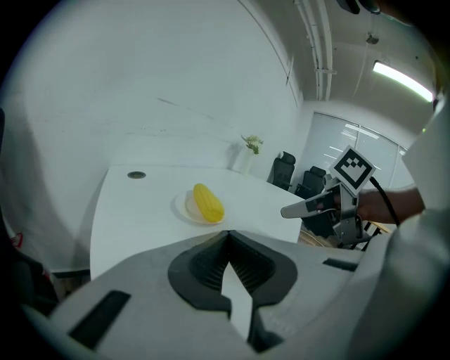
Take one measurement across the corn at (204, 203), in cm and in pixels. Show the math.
Real size ≈ 4.9 cm
Endpoints: (198, 208), (216, 197)
Apparent size = √((216 - 198)² + (208 - 197)²) = 21 px
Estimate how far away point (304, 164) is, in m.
2.234
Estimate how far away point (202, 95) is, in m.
0.483
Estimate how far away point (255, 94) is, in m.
0.751
